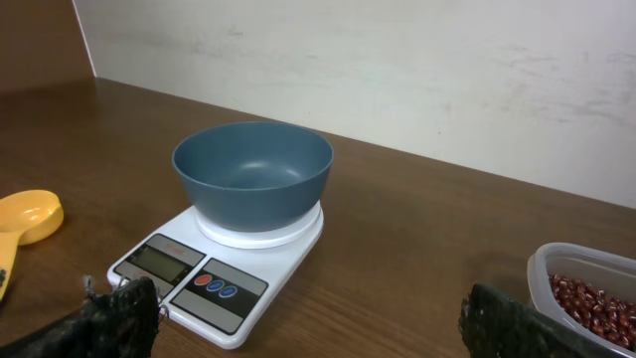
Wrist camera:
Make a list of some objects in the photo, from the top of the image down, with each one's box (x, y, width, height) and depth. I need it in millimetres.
- blue plastic bowl: [173, 122, 161, 110], 416 mm
- yellow plastic scoop: [0, 190, 64, 110], 359 mm
- white digital kitchen scale: [107, 202, 216, 147], 294 mm
- clear plastic container: [527, 243, 109, 114], 275 mm

